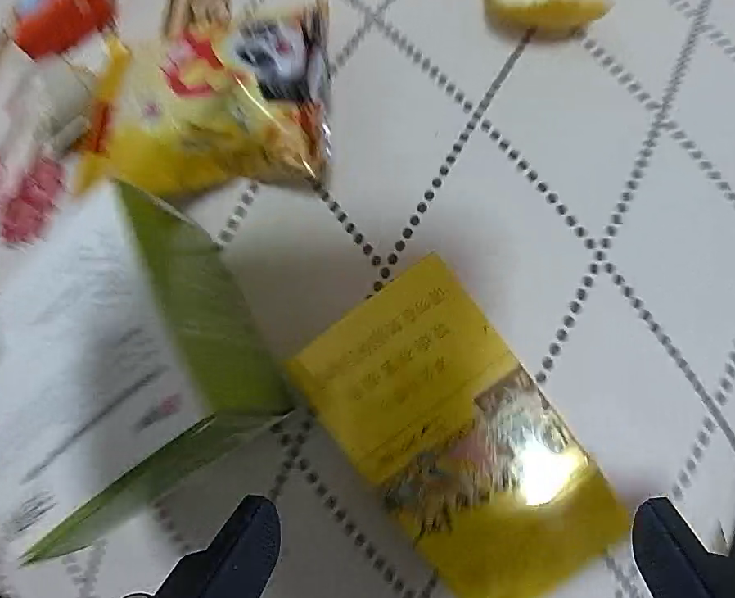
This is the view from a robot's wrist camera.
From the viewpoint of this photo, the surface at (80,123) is 190 millimetres away.
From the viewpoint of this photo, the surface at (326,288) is 154 millimetres away.
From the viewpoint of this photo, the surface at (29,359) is 108 millimetres away.
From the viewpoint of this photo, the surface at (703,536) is 117 millimetres away.
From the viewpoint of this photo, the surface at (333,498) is 141 millimetres away.
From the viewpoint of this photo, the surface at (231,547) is 85 millimetres away.
